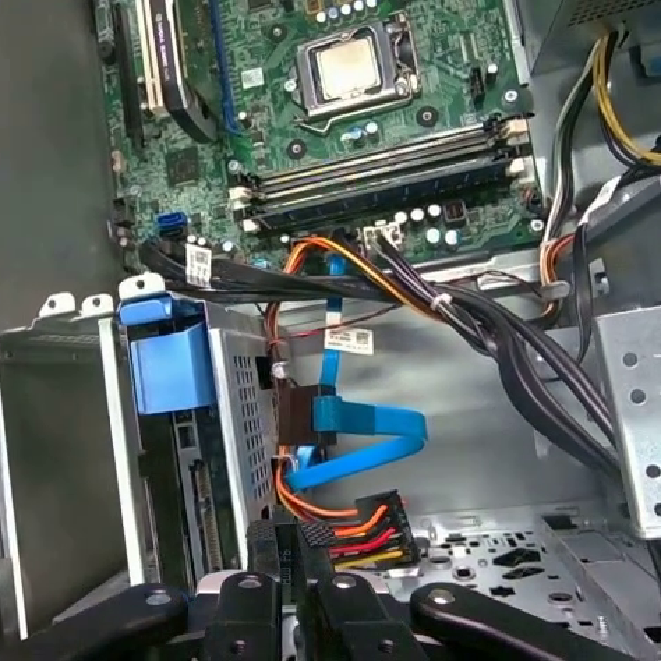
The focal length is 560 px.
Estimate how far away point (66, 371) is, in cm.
27.9
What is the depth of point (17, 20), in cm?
26.8
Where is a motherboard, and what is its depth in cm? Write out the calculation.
Position in the image: (275, 116)
Edge pixels: (110, 131), (527, 123)
Size in the image = sqrt((527 - 110)^2 + (131 - 123)^2) = 417 px
Real size: about 24.8 cm
Distance from the camera = focal length * real size / size in the image = 560 * 24.8 / 417 = 33.3 cm
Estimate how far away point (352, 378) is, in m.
0.331
